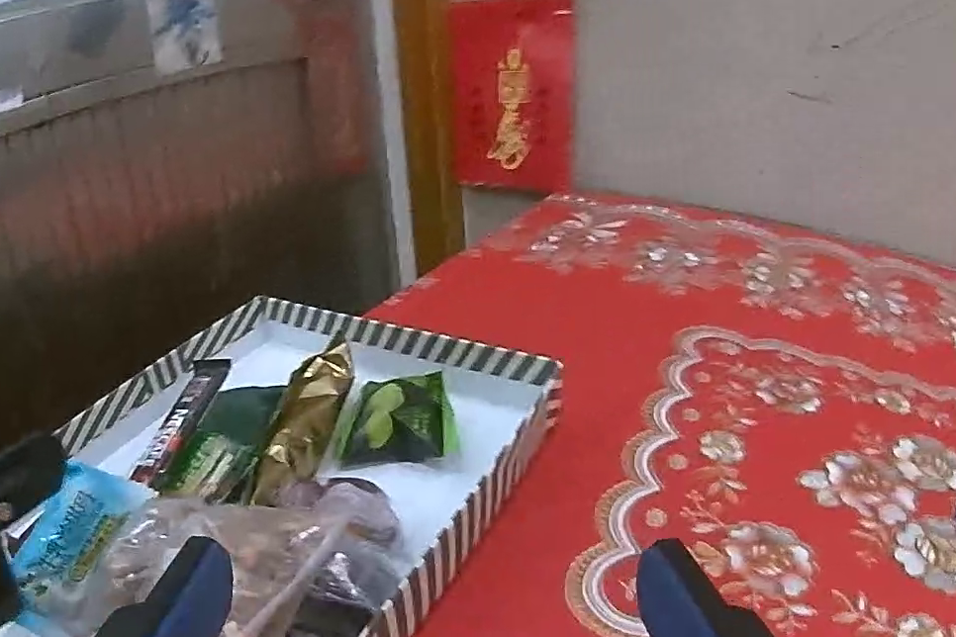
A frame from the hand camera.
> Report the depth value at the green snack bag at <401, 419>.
I'd estimate 30.5 centimetres.
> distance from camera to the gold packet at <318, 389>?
Its depth is about 32.7 centimetres.
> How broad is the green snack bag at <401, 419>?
Best guess: 5.6 centimetres.
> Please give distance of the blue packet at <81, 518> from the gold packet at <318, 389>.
I get 14.6 centimetres.
